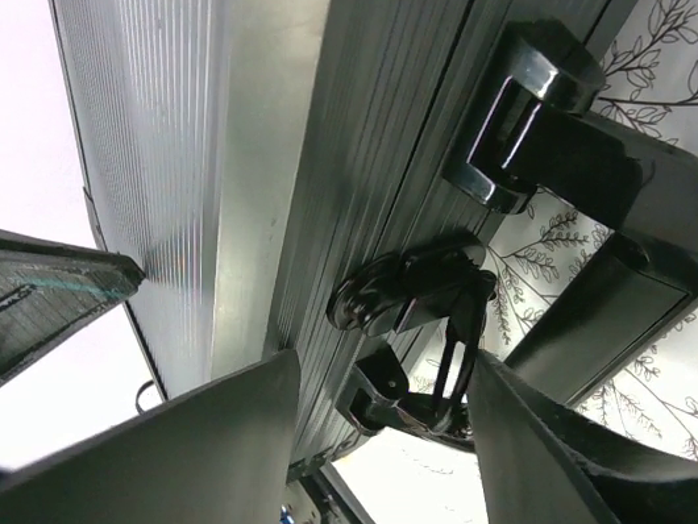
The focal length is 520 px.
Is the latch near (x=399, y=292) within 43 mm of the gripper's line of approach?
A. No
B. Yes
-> B
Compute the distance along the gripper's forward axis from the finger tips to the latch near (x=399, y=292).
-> 11 mm.
